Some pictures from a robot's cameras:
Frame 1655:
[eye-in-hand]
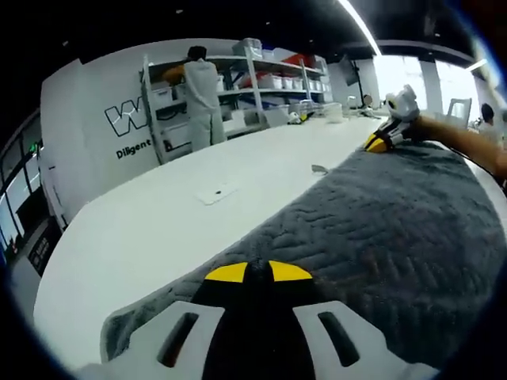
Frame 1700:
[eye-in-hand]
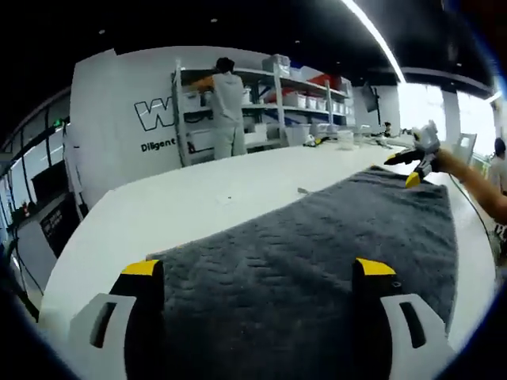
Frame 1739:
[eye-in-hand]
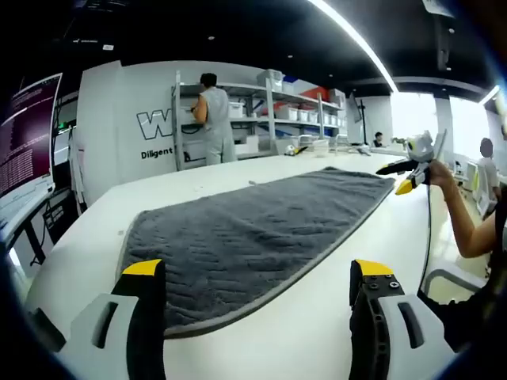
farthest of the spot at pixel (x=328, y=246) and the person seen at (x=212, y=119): The person seen at (x=212, y=119)
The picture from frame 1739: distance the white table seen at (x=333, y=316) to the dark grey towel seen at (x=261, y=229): 0.161 m
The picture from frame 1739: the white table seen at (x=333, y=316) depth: 0.100 m
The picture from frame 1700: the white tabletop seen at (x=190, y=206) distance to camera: 0.373 m
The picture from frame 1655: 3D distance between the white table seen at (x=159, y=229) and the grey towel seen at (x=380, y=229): 0.259 m
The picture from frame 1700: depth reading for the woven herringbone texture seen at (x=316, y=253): 0.182 m
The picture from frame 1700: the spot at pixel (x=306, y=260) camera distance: 0.173 m
